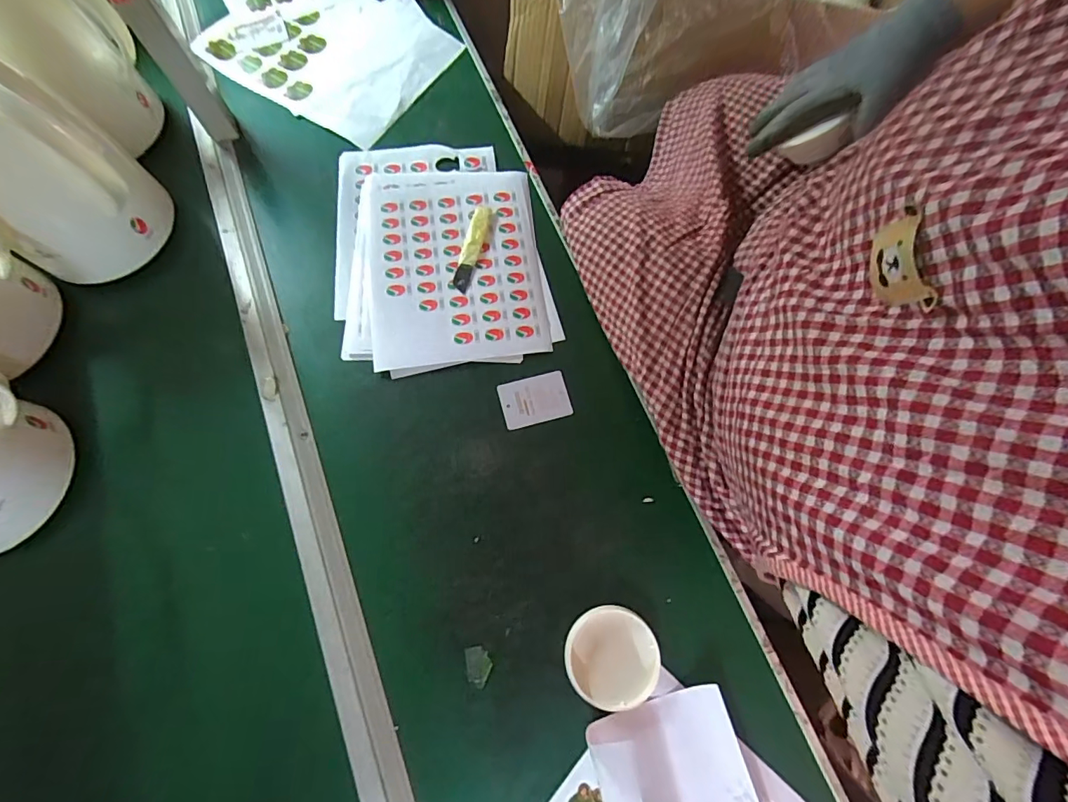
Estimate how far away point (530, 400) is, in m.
0.497
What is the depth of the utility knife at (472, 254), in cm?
54.3
